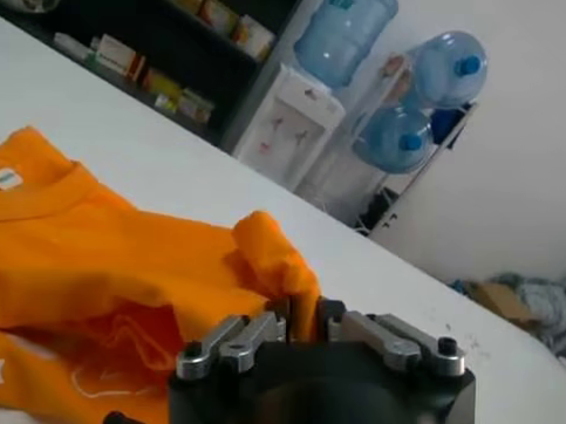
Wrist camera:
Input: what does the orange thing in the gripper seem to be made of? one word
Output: fabric
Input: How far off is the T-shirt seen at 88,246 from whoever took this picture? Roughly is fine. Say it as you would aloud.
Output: Twenty-seven centimetres
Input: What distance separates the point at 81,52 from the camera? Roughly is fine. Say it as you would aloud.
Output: One hundred fifty-two centimetres
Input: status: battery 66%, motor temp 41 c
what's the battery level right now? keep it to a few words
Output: it's at 66%
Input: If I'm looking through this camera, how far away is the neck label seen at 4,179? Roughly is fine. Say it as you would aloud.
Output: Twenty-seven centimetres
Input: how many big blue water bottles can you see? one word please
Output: three
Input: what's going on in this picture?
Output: a gripper is holding a bit of an orange garment on a white table, with a water dispenser, spare water bottles and some shelves in the background.
